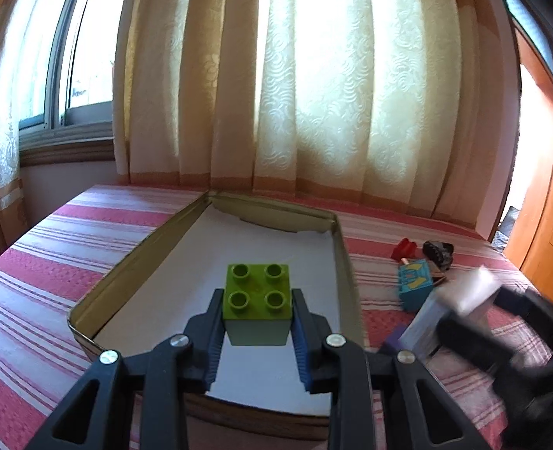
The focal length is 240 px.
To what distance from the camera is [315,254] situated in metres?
0.313

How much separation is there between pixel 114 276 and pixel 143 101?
405mm

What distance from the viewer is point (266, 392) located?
13.6cm

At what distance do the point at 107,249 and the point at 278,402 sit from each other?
0.885ft

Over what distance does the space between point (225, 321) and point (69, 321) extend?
0.365 feet

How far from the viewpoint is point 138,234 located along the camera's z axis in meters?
0.297

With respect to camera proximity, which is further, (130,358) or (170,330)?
(170,330)

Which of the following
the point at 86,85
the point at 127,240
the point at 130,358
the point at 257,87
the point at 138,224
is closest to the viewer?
the point at 130,358

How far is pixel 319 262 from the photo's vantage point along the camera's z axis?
11.73 inches

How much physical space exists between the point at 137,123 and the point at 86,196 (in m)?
0.192

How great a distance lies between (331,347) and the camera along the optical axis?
0.073 meters

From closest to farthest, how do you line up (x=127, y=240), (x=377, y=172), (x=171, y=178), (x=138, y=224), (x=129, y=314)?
(x=129, y=314) → (x=127, y=240) → (x=138, y=224) → (x=171, y=178) → (x=377, y=172)

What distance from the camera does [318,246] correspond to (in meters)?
0.333

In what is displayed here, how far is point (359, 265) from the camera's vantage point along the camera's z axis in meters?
0.322

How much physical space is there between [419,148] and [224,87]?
0.463m

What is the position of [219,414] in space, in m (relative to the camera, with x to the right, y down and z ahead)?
(-0.029, 0.104, 0.097)

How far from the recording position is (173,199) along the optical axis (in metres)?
0.426

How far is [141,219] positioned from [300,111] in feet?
1.286

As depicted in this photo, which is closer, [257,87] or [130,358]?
[130,358]

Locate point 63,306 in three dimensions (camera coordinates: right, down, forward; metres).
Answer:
(-0.209, 0.079, 0.152)

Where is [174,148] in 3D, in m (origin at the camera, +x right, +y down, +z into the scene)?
(-0.210, -0.163, 0.447)

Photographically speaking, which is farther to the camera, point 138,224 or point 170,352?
point 138,224

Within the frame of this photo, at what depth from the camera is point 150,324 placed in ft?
0.538
